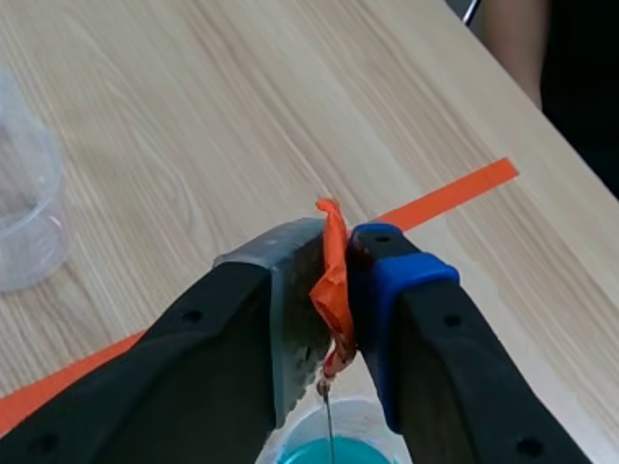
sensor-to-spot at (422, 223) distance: 49.1 cm
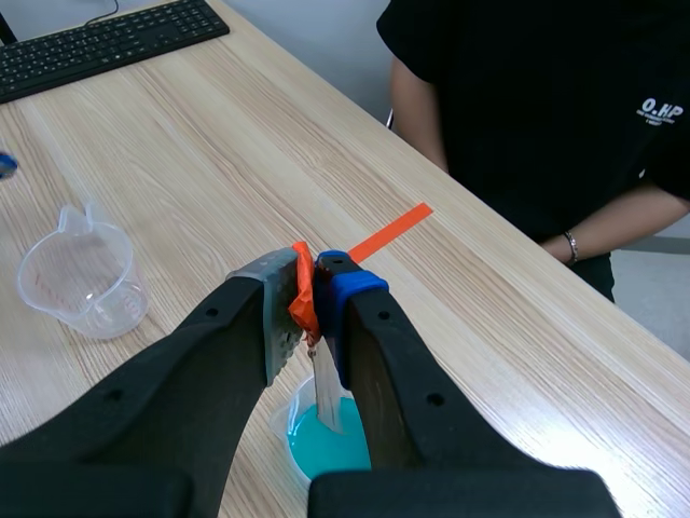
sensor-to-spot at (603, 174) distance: 58.4 cm
